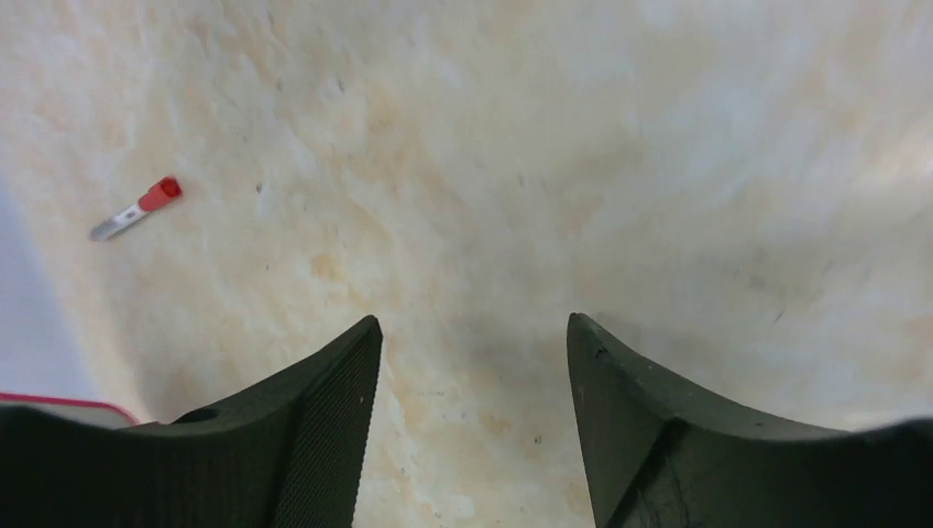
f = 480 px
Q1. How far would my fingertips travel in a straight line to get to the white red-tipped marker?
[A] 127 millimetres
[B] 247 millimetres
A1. B

